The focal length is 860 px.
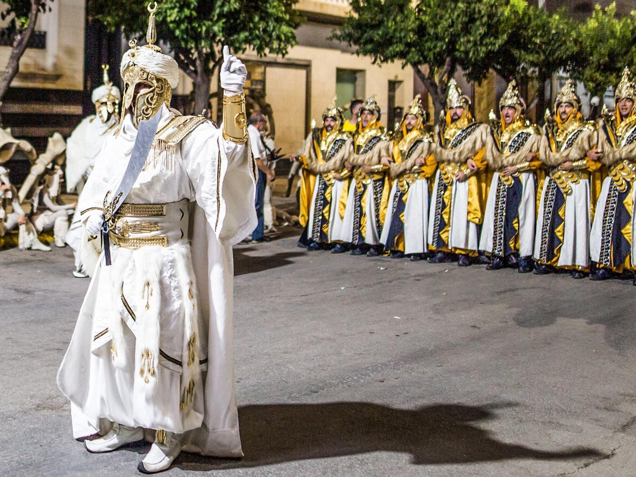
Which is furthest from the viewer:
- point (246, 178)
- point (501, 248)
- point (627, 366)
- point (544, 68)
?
point (544, 68)

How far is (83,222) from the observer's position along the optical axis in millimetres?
4374

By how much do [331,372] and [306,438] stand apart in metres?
1.26

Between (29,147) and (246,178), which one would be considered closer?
(246,178)

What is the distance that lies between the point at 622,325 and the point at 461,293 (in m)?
1.74

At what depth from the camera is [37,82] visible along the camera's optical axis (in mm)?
14918

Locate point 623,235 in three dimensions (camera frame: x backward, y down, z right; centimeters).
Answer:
(-920, -3, 329)

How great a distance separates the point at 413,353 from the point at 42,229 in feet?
22.1

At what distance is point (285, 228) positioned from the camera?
13715mm

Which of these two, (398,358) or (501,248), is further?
(501,248)

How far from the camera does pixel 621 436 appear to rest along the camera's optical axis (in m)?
4.64

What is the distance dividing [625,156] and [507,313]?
2607 mm

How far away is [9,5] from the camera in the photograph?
43.0 feet

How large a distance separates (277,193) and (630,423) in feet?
48.9

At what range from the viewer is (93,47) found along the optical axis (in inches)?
635

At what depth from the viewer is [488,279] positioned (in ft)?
30.7

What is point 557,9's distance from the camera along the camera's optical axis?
23898mm

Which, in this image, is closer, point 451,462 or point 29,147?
point 451,462

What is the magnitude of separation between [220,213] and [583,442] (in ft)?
7.45

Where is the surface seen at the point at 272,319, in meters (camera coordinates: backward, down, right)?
(-7.36, 0.70, -0.39)

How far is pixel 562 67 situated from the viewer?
19.9 m

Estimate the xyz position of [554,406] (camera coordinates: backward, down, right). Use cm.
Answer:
(-512, 100, 141)

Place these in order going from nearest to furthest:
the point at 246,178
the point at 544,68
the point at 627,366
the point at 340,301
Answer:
1. the point at 246,178
2. the point at 627,366
3. the point at 340,301
4. the point at 544,68
